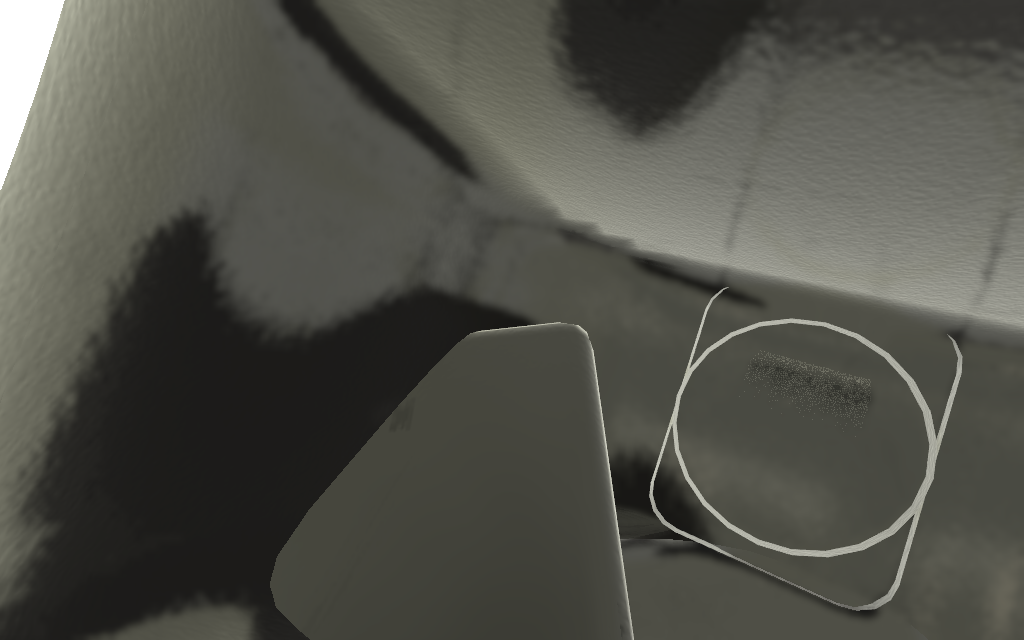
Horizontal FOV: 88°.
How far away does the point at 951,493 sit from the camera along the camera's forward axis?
50 mm

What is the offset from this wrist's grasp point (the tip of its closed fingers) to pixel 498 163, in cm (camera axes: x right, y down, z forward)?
(-0.2, 1.5, -10.8)

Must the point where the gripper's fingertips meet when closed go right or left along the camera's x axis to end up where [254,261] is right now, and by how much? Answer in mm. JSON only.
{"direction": "left", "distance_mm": 17}

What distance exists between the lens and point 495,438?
4.7 cm

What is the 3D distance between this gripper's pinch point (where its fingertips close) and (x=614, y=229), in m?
0.100

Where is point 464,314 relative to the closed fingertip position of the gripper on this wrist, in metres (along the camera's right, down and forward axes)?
(-0.006, 0.028, -0.099)

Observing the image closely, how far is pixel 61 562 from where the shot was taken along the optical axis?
1.06 inches

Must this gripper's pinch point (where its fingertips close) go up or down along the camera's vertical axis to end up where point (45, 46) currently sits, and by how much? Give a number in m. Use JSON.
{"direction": "up", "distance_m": 0.042}

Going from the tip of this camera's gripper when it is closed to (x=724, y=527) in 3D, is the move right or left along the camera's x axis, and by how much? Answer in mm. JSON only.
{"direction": "right", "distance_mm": 23}

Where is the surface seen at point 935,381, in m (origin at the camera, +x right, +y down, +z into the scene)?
(0.042, 0.006, 0.052)

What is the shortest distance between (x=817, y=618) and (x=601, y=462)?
0.093 feet

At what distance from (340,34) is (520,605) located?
0.039 metres

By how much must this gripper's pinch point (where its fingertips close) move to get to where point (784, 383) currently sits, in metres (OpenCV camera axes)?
(0.030, 0.036, -0.097)

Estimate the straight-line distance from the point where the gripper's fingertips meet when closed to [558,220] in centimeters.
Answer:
9.7

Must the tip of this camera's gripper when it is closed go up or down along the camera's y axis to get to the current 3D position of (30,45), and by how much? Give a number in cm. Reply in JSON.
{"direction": "up", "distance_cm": 4.1}

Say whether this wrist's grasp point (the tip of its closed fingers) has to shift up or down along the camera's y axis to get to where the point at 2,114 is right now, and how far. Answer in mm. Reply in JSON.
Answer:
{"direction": "up", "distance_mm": 23}

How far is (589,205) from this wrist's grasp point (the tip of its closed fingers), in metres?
0.105

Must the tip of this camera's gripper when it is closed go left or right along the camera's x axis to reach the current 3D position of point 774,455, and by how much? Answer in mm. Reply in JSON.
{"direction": "right", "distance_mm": 28}

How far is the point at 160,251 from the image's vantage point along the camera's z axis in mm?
27
